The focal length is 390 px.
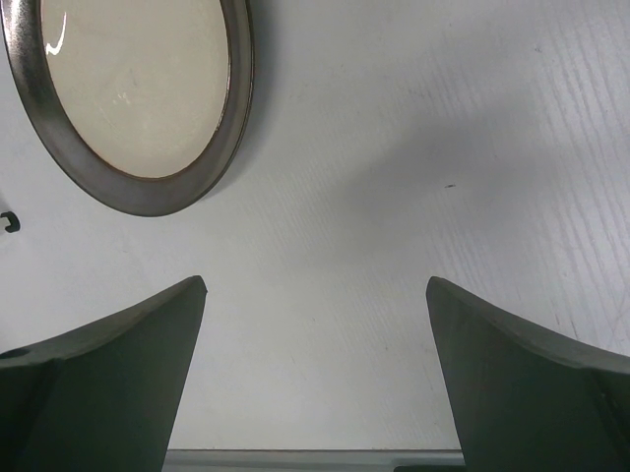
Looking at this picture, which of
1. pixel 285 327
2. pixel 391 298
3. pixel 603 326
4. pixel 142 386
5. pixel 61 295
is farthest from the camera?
pixel 61 295

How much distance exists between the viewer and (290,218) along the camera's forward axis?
0.879 feet

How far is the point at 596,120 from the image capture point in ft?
0.585

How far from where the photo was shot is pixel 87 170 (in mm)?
301

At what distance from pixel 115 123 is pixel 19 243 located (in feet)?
0.806

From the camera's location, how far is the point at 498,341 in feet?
0.295

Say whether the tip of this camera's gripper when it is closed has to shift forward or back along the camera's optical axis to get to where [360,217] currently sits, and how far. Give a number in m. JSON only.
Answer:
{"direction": "forward", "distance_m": 0.096}

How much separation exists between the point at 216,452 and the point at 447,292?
1.229ft

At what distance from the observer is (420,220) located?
229 mm

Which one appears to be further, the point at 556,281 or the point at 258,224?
the point at 258,224

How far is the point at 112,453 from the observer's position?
8.5 cm

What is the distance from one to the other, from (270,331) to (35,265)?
12.35 inches

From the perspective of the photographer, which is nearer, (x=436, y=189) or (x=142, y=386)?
(x=142, y=386)

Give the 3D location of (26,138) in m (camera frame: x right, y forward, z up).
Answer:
(-0.282, 0.369, 0.100)

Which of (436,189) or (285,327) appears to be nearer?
(436,189)

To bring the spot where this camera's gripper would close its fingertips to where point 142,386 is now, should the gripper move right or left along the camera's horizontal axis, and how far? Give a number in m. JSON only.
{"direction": "left", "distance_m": 0.043}

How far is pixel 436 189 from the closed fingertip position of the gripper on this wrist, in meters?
0.110

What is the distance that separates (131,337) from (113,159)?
25.1 centimetres

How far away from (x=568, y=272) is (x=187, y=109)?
0.262 meters

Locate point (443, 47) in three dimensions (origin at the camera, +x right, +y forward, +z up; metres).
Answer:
(0.065, 0.195, 0.099)

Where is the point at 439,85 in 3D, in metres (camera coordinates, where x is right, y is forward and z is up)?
(0.065, 0.201, 0.083)

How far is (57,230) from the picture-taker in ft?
1.298

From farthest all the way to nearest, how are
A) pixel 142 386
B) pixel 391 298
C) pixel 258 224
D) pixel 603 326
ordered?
pixel 258 224, pixel 391 298, pixel 603 326, pixel 142 386

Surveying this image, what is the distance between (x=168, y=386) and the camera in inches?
4.53

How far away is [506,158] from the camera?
0.653 feet

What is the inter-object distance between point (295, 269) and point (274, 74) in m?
0.132

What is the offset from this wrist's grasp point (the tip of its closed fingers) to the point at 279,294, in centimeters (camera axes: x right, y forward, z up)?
(-2.7, 14.5, -2.3)
